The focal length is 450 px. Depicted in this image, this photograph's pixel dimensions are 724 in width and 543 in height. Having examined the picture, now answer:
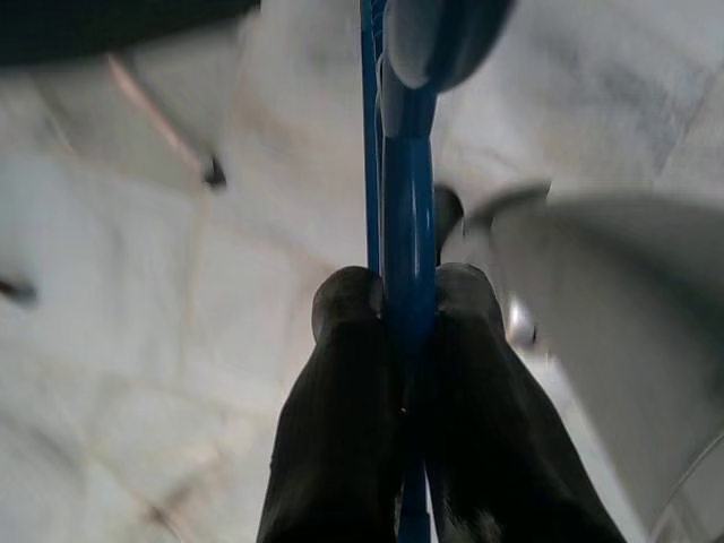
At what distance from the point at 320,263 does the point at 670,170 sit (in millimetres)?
474

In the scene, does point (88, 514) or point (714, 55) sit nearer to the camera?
point (714, 55)

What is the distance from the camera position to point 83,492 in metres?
0.771

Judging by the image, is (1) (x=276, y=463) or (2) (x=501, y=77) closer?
(1) (x=276, y=463)

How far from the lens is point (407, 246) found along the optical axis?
7.4cm

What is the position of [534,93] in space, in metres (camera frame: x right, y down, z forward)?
(0.215, -0.226, 0.556)

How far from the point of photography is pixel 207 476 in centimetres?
71.8

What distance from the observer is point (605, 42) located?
545mm

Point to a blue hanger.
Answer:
(405,204)

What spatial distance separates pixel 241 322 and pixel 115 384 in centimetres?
23.7

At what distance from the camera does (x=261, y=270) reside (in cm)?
62.1

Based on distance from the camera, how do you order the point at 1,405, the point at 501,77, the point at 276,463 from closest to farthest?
1. the point at 276,463
2. the point at 501,77
3. the point at 1,405

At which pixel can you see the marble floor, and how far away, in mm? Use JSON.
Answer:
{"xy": [136, 339], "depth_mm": 665}

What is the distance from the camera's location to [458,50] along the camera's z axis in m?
0.065

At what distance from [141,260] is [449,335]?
0.643 metres

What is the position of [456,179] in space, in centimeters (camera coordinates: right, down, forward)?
(12.2, -12.2, 57.7)

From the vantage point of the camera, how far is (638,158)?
575 mm

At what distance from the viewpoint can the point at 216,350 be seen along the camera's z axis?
25.89 inches
